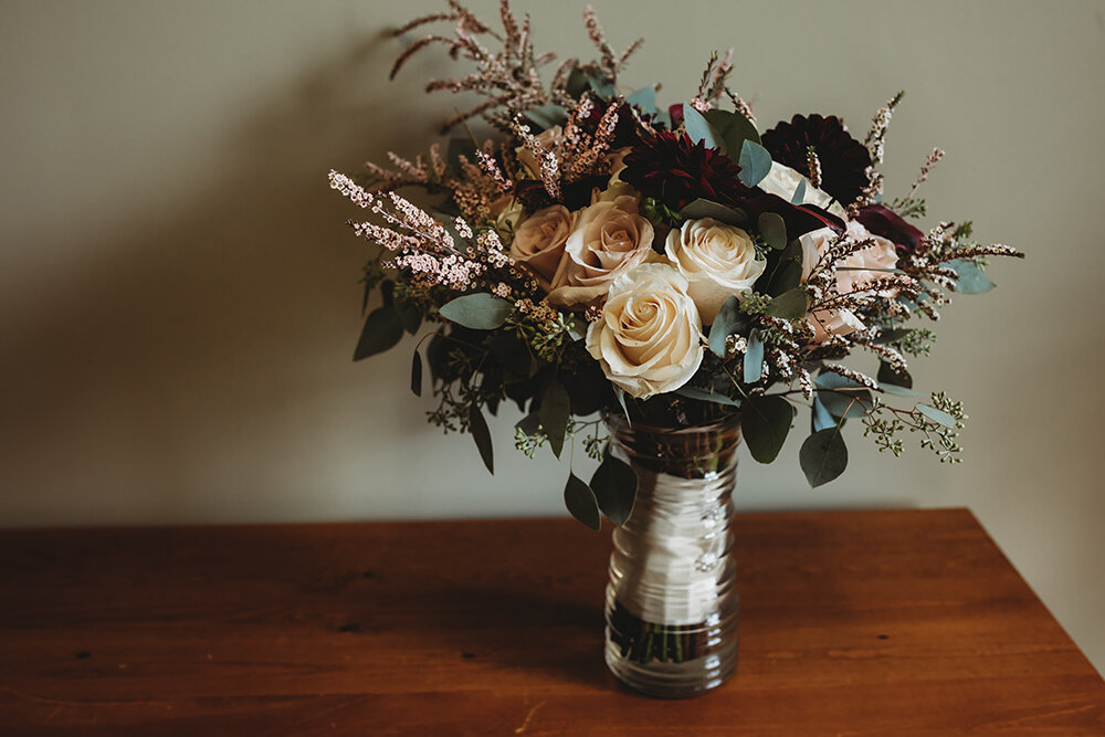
- farther one between the ivory rose at pixel (648, 332) and the ribbed glass vase at pixel (674, 560): The ribbed glass vase.
- physical length of the burgundy dahlia at pixel (682, 171): 8.2 centimetres.
- the vase base / the ribbed glass vase at pixel (674, 560) larger: The ribbed glass vase.
- object width the ivory rose at pixel (648, 332): 7.2 centimetres.
